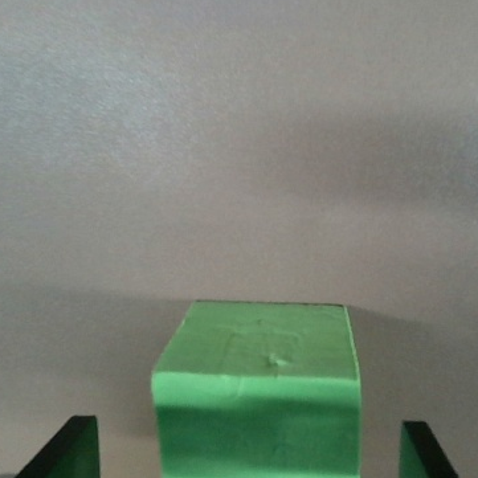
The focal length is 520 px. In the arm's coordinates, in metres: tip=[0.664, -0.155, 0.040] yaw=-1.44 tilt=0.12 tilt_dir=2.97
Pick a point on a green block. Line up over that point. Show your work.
Green block: at (257, 460)
Where the gripper would land: (250, 447)
Error right in the picture ≈ 0.004 m
Error up in the picture ≈ 0.005 m, ignoring height (the point only appears below the landing spot because of the viewpoint)
Picture right, in the arm's axes = (cos(yaw), sin(yaw)) = (cos(-1.44), sin(-1.44)) = (0.130, -0.991)
Picture up, in the arm's axes = (-sin(yaw), cos(yaw)) = (0.991, 0.130)
Move = error right × picture right + error up × picture up = 0.004 × (0.130, -0.991) + 0.005 × (0.991, 0.130) = (0.005, -0.003) m
Target = tip + move = (0.664, -0.155) + (0.005, -0.003) = (0.669, -0.158) m
Distance to move = √(0.005² + (-0.003)²) = 0.006 m
Lined up already (within 0.02 m)? 0.006 < 0.02, so yes
